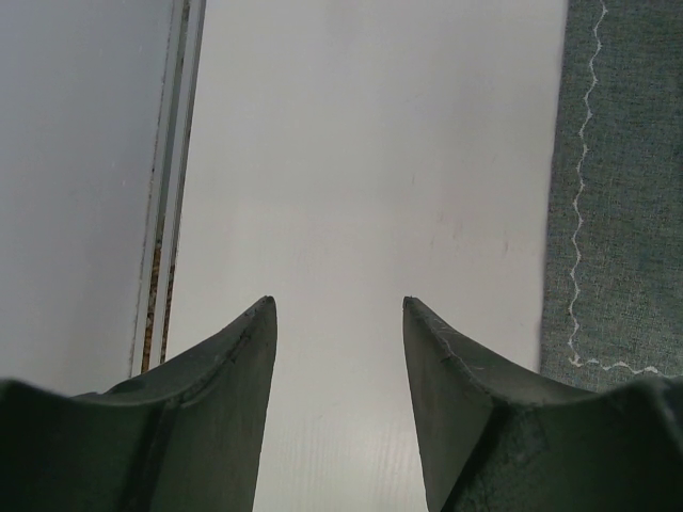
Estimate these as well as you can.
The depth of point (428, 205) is 29.5 centimeters.
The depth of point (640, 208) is 26.4 centimeters.
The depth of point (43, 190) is 30.1 centimeters.
